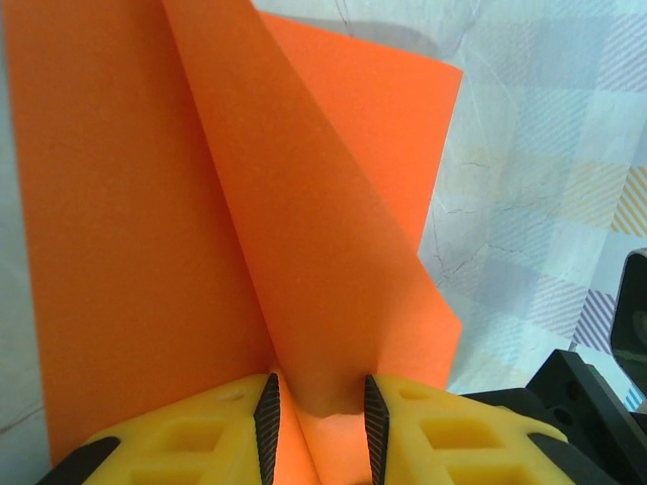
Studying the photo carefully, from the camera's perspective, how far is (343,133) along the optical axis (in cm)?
8.1

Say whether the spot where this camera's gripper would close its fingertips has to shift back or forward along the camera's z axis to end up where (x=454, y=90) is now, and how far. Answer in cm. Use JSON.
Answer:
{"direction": "forward", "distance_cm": 1.8}

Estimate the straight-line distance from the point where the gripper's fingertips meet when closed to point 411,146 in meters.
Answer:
0.065

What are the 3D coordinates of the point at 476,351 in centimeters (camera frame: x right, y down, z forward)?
(8.5, 5.8, 21.2)

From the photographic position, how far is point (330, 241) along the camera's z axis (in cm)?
7.3

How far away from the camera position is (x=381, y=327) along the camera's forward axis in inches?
3.49

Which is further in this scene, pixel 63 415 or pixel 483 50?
pixel 483 50

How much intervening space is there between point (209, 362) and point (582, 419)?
126mm

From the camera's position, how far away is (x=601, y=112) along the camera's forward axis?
264 millimetres

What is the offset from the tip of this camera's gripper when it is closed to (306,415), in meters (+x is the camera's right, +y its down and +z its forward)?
(-0.003, 0.006, 0.001)

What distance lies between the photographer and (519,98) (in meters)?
0.154

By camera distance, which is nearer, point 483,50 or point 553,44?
point 483,50

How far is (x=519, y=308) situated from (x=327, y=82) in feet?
0.765

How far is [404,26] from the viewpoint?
9.2 cm

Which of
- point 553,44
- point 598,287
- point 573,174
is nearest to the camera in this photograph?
point 553,44

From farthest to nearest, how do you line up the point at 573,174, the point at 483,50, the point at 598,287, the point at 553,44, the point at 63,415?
the point at 598,287 > the point at 573,174 > the point at 553,44 > the point at 483,50 > the point at 63,415

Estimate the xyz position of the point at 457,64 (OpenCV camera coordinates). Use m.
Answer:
(0.040, -0.051, 0.113)

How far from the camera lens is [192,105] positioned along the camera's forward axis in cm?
6.1

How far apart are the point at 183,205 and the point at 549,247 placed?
0.269m

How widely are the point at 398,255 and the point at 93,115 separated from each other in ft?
0.193

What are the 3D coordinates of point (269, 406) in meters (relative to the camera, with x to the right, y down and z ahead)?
(-0.010, 0.034, 0.083)

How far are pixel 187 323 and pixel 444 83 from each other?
0.285ft

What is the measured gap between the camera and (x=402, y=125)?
0.313 ft

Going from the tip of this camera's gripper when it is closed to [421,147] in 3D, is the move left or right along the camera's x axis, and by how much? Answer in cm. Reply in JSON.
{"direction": "right", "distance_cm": 2.7}

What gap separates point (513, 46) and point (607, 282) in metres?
0.542

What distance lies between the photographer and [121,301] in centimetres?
6.2

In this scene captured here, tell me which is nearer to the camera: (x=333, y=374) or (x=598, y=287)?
(x=333, y=374)
